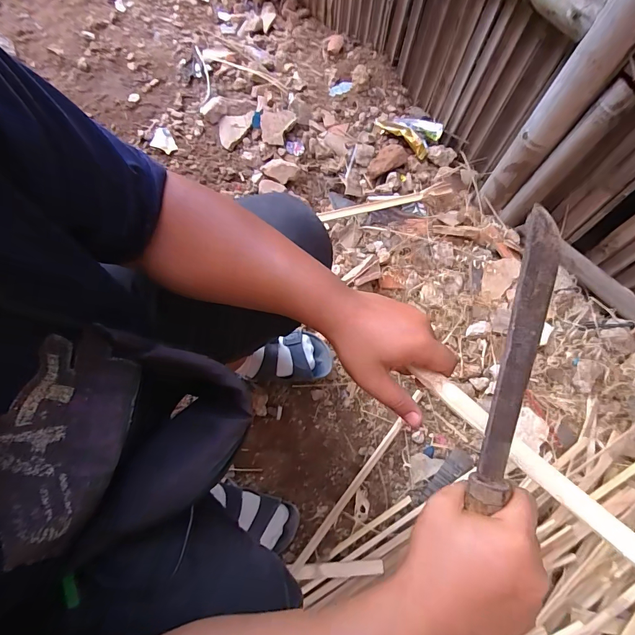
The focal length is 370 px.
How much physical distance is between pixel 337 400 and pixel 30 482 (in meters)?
0.59

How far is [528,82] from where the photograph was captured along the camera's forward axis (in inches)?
29.68

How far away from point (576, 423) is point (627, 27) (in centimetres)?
66.7

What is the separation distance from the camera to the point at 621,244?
74.6cm

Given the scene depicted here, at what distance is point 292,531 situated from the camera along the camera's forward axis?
0.69 meters

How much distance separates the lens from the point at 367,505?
2.314 ft

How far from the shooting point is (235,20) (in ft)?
3.78

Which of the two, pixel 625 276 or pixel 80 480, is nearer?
pixel 80 480

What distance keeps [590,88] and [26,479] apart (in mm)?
884

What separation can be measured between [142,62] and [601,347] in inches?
55.58

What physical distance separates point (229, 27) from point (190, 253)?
117.6 centimetres

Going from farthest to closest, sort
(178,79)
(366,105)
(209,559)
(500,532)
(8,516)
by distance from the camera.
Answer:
(178,79) > (366,105) > (209,559) > (500,532) > (8,516)

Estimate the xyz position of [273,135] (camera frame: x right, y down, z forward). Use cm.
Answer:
(-11.4, -47.4, 95.2)

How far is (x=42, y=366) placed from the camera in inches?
10.04

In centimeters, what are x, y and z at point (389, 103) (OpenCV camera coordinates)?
(19.0, -56.7, 96.6)

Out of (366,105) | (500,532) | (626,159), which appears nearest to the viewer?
(500,532)

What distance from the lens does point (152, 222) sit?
0.34 meters

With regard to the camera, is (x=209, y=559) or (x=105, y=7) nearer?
(x=209, y=559)

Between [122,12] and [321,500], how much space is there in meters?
1.52

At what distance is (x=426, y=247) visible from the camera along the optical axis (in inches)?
33.42

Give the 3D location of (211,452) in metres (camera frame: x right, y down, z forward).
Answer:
(-0.100, 0.126, 0.342)

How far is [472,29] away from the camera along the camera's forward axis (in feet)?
2.58
